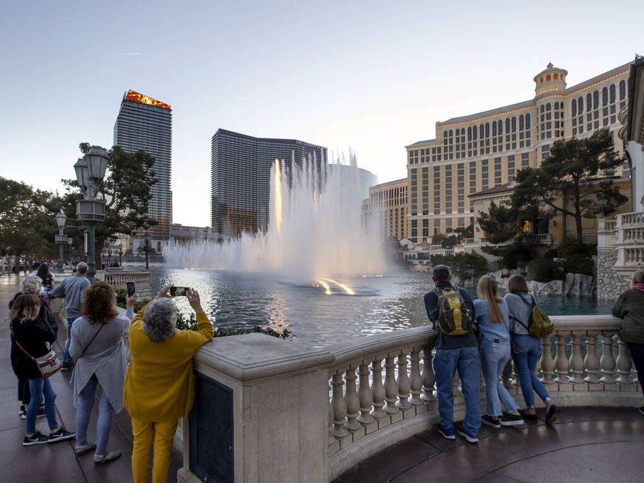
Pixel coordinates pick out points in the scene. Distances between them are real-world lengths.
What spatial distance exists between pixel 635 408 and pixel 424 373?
9.41 ft

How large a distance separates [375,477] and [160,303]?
2.30 meters

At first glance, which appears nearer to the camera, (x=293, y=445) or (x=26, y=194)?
(x=293, y=445)

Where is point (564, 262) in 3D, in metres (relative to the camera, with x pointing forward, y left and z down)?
(34.81, -23.59, 2.05)

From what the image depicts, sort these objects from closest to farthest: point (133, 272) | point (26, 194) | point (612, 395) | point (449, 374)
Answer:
1. point (449, 374)
2. point (612, 395)
3. point (133, 272)
4. point (26, 194)

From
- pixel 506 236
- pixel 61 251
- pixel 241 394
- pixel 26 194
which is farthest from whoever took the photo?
pixel 26 194

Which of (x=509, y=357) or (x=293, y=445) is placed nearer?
(x=293, y=445)

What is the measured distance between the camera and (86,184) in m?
10.9

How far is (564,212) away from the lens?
40.3 metres

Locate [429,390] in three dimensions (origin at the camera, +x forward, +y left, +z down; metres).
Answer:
(4.18, -1.24, 1.70)

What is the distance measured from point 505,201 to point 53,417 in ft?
183

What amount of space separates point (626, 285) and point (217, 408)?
3439 cm

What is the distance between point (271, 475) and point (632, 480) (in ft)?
9.94

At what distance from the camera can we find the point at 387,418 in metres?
3.78

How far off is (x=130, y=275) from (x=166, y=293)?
24.3 metres

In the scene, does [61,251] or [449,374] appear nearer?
[449,374]

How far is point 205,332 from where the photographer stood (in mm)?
3042

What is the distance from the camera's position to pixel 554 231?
146 ft

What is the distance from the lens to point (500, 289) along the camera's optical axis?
3885 centimetres

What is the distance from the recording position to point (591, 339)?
4.71 metres

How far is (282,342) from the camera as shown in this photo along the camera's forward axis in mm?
2905

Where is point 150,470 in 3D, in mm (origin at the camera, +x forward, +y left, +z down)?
(3710, 1654, 2222)

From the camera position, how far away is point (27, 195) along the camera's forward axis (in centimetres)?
5076
